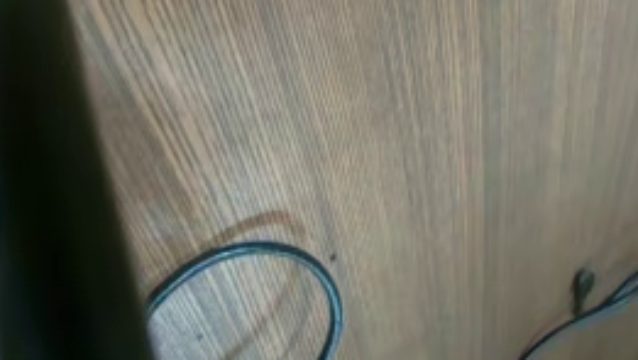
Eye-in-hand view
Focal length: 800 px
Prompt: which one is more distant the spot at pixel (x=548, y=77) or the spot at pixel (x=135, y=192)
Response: spot at pixel (x=548, y=77)

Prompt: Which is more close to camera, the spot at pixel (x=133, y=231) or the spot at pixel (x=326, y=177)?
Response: spot at pixel (x=133, y=231)

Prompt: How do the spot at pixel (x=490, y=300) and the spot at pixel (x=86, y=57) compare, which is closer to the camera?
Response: spot at pixel (x=86, y=57)

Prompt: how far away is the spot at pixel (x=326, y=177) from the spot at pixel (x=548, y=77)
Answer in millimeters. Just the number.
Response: 148

